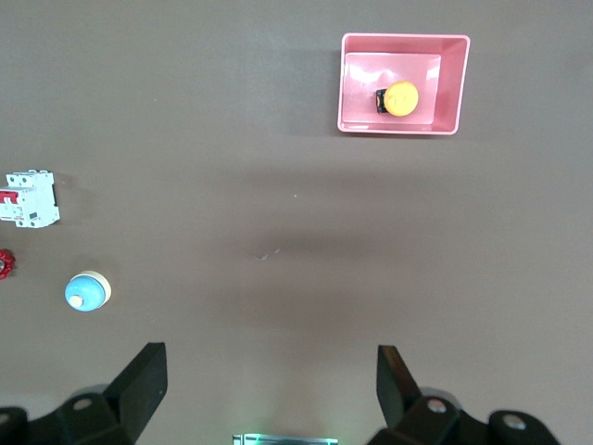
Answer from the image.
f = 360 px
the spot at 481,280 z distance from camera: 559 mm
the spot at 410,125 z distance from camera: 493 mm
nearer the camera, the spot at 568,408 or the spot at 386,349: the spot at 386,349
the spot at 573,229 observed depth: 530 mm
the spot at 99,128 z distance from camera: 513 mm
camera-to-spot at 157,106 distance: 501 mm
